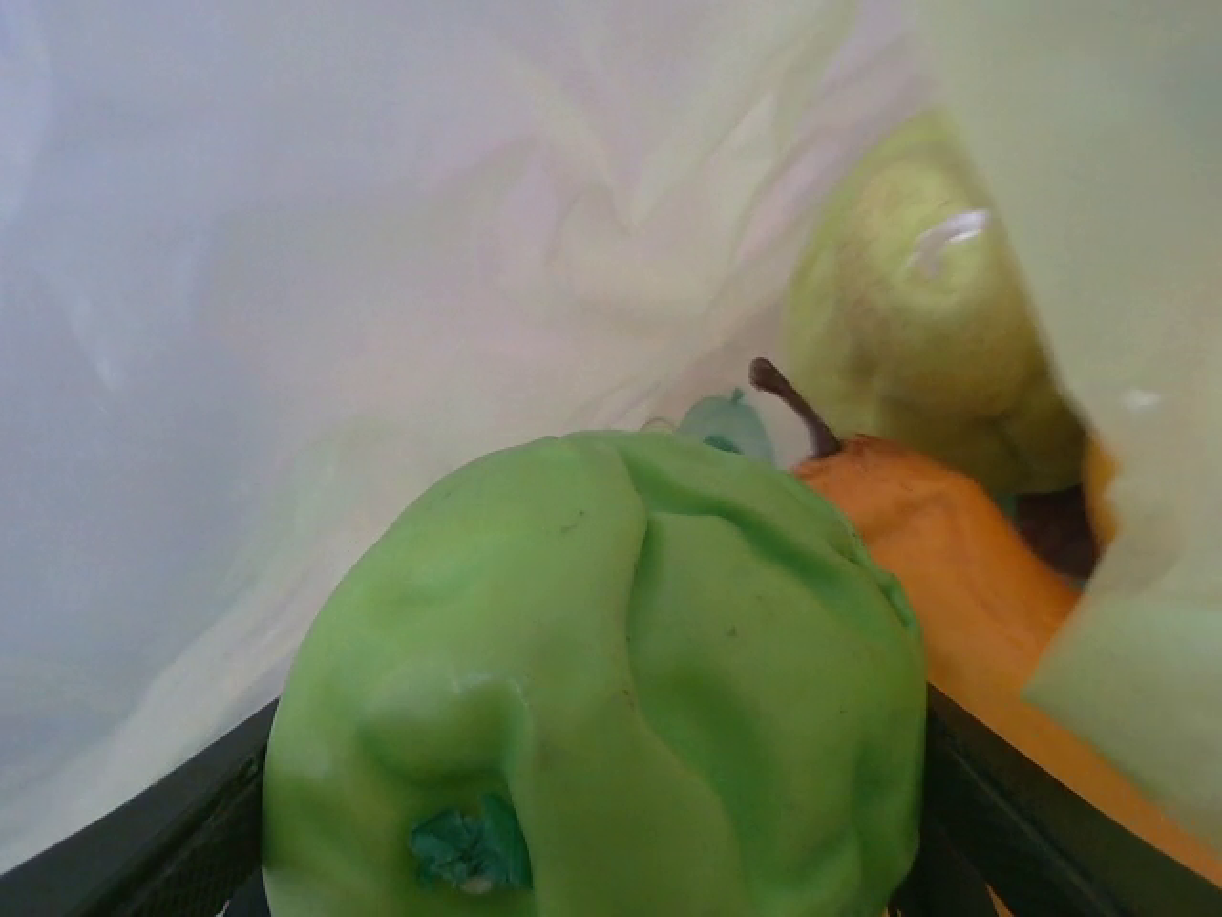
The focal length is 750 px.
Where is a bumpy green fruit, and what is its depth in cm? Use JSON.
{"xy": [613, 682], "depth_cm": 6.6}
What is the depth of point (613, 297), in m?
0.267
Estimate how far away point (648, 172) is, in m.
0.274
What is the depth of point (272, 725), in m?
0.078
